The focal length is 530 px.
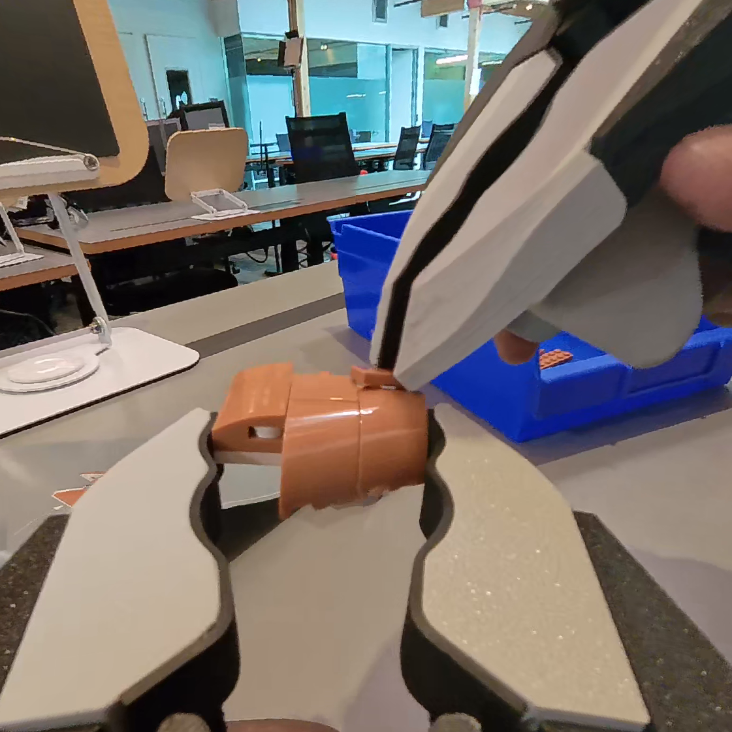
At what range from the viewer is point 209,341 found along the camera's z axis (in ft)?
1.735

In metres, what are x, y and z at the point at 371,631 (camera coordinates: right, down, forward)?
(0.001, 0.109, 0.200)

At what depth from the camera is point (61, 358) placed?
46.0cm

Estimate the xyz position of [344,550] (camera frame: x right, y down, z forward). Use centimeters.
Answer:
(-1.2, 9.1, 24.4)

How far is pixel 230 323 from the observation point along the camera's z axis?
22.86 inches

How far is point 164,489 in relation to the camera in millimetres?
92

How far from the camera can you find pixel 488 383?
0.346m

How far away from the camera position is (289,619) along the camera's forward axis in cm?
20.5

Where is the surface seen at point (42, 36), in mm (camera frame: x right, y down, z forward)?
(-270, -263, 461)

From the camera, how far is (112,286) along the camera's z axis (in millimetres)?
2164

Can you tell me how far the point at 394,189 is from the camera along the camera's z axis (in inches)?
102.71

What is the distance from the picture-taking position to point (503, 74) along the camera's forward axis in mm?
168
